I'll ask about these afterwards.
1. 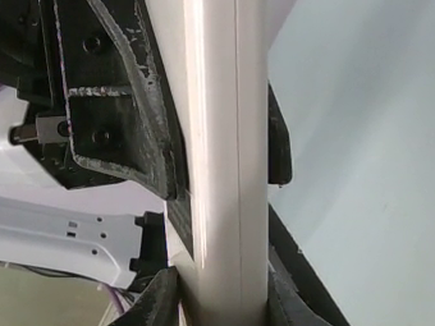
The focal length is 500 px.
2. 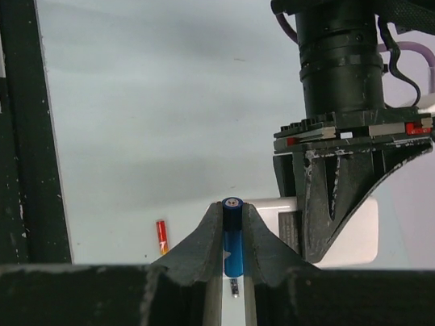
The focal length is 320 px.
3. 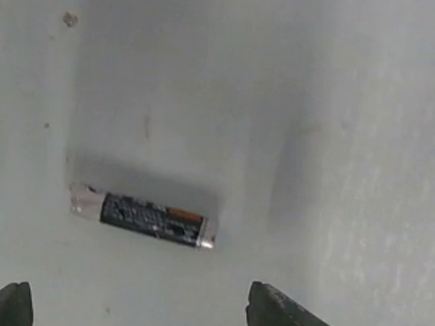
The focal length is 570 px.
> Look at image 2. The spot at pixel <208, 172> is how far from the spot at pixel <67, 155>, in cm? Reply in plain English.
Close to 18.9 centimeters.
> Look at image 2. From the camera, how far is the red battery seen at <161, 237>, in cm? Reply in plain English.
About 40.4 centimeters from the camera.
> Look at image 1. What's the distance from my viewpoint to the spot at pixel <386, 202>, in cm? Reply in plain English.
It's roughly 43.3 centimeters from the lens.
